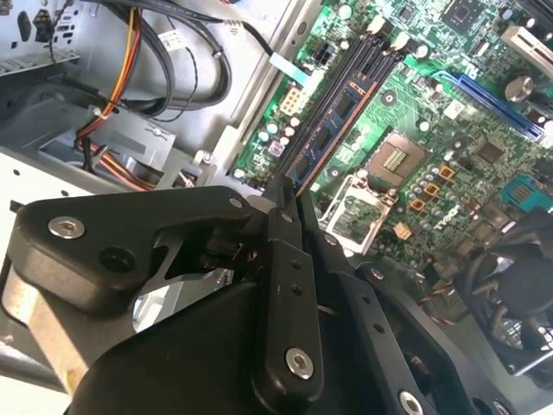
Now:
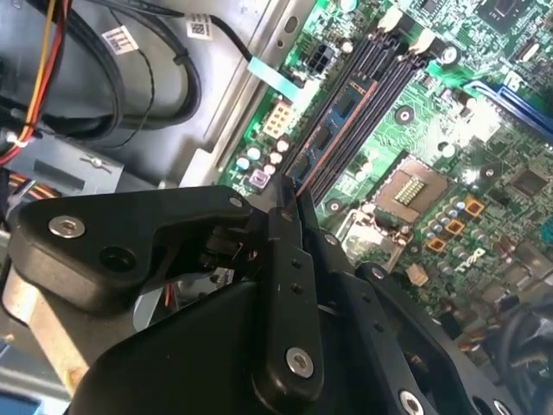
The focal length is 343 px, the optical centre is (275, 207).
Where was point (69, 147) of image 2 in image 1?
[138, 119]
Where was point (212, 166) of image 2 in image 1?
[238, 140]
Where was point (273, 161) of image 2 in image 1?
[287, 134]
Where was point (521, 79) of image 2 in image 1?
[478, 70]
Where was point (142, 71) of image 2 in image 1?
[188, 63]
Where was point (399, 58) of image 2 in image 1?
[384, 53]
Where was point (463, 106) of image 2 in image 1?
[434, 91]
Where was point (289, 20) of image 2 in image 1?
[300, 24]
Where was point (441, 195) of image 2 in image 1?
[420, 163]
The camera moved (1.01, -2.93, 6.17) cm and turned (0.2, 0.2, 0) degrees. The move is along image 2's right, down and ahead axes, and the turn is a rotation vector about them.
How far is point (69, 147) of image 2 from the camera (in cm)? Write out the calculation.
Match in image 1: (138, 119)
Lens distortion: small
Without the rotation = (138, 119) rotated by (-0.2, -0.2, 0) degrees = (137, 120)
Disparity in x = 137 - 69 = 68 px
Pixels from centre = 137 - 275 = -138 px
Depth = (focal length * move right - pixels from centre * move ahead) / disparity = (343 * 1.01 - (-138) * 6.17) / 68 = (346.43 - (-851.46)) / 68 = 1197.89 / 68 = 17.6 cm
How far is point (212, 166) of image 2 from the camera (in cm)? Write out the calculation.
Match in image 1: (238, 140)
Lens distortion: small
Without the rotation = (238, 140) rotated by (-0.2, -0.2, 0) degrees = (237, 141)
Disparity in x = 237 - 212 = 25 px
Pixels from centre = 237 - 275 = -38 px
Depth = (focal length * move right - pixels from centre * move ahead) / disparity = (343 * 1.01 - (-38) * 6.17) / 25 = (346.43 - (-234.46)) / 25 = 580.89 / 25 = 23.2 cm
